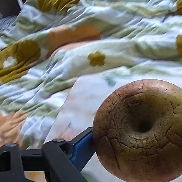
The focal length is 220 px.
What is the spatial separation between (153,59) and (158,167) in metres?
0.694

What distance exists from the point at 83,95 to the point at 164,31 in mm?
541

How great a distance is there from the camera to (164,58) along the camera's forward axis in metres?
0.742

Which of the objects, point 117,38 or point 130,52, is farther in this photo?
point 117,38

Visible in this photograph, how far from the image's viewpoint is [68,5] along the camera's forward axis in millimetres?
1020

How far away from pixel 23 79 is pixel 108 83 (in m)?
0.548

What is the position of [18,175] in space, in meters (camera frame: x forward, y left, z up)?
(0.075, 0.029, -0.031)

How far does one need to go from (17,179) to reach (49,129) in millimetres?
566

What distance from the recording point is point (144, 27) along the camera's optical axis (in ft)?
2.898

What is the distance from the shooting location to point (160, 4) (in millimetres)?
1045

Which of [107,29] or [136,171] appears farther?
[107,29]

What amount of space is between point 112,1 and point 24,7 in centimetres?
52.8

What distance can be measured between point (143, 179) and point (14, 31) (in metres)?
1.093

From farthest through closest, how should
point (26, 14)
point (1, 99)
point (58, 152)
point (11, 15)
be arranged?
point (11, 15), point (26, 14), point (1, 99), point (58, 152)

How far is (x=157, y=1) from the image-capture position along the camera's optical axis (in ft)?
3.550

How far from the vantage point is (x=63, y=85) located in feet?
2.527

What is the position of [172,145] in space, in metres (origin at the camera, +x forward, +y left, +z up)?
(0.106, -0.041, -0.029)

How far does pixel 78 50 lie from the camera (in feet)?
2.752

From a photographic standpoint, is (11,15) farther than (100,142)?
Yes

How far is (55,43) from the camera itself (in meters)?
0.943

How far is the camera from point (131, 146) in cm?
11.2

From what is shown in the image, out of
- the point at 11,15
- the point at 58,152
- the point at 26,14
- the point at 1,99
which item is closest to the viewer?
the point at 58,152

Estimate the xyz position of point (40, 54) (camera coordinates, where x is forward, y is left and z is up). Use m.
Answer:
(0.965, 0.231, 0.160)
